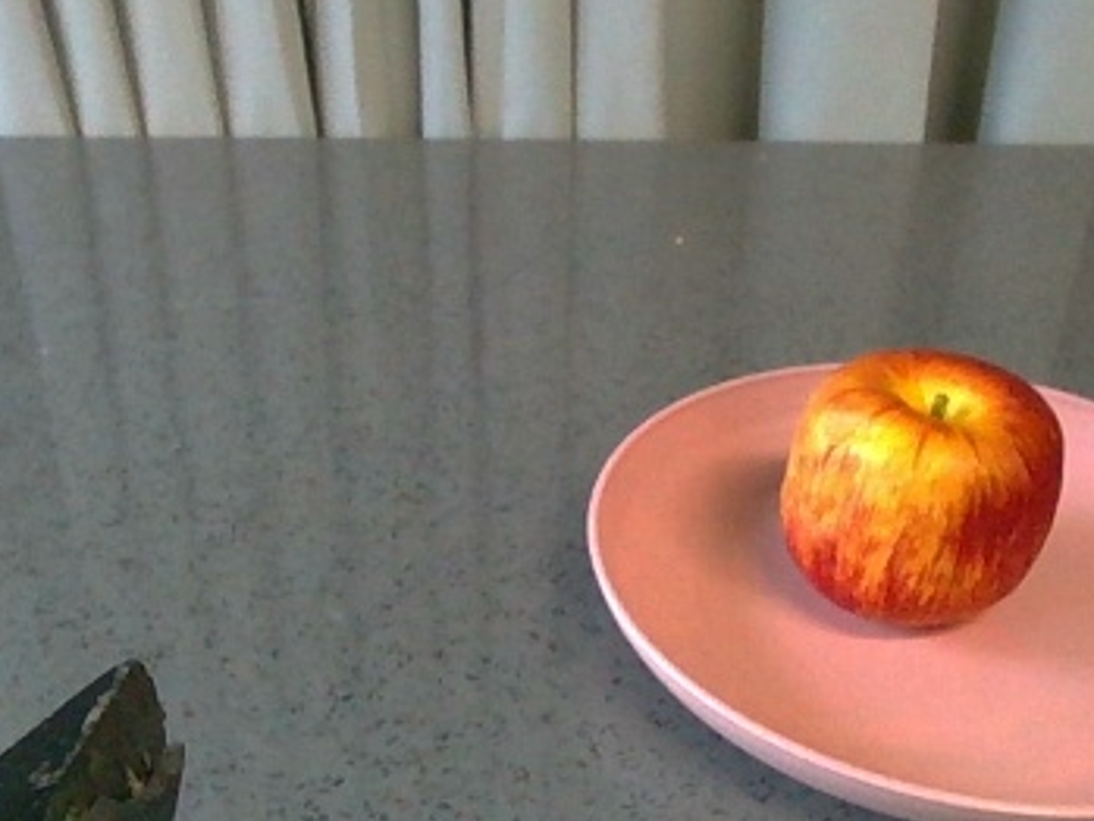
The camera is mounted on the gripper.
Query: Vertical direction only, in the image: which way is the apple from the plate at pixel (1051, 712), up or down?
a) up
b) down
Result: a
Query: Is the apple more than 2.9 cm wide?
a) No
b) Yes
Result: b
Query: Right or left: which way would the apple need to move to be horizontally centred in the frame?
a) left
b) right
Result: a
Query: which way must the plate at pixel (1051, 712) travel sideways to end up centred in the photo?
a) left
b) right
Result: a
